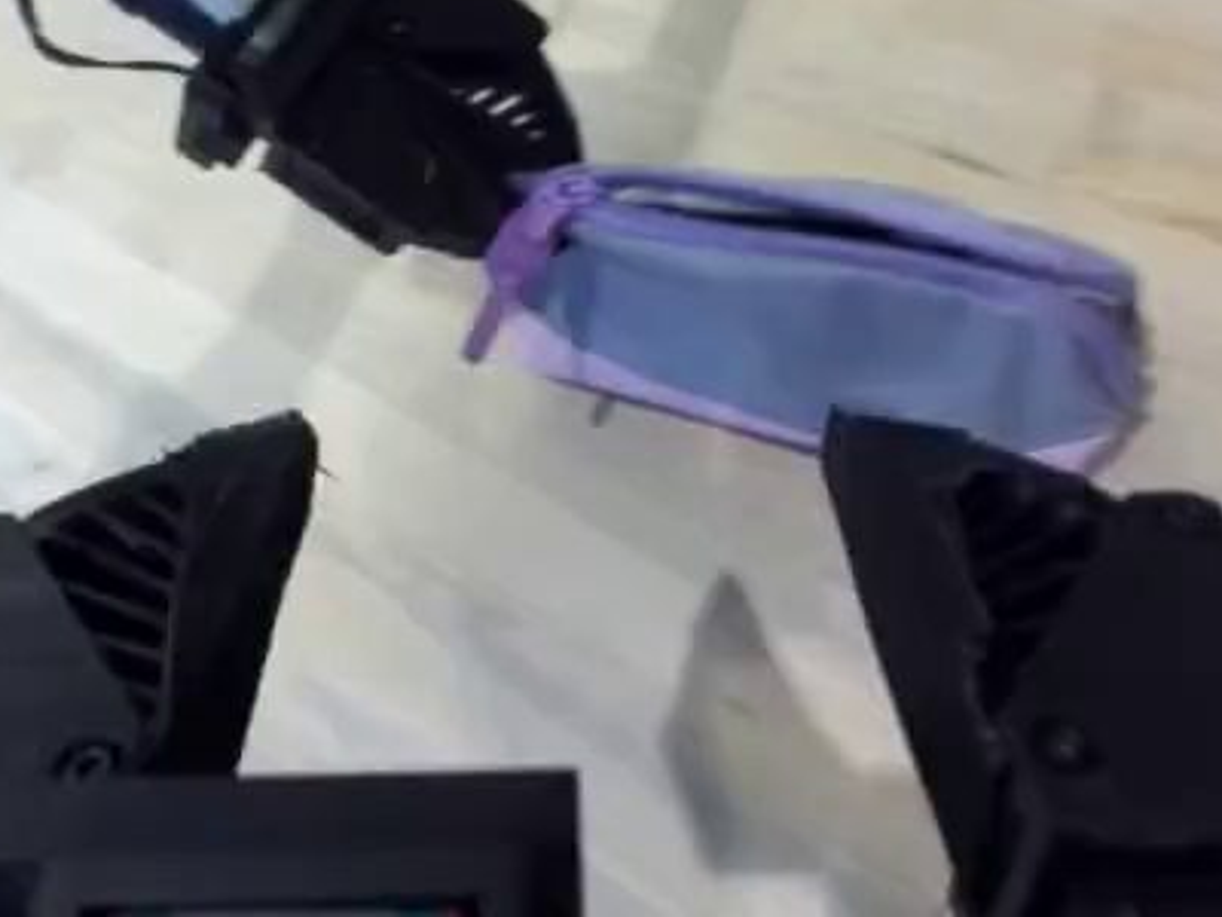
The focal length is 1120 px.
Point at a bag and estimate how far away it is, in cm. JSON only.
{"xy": [734, 301], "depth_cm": 34.3}
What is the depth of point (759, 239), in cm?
33.2
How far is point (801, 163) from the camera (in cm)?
43.6
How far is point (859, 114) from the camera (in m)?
0.432
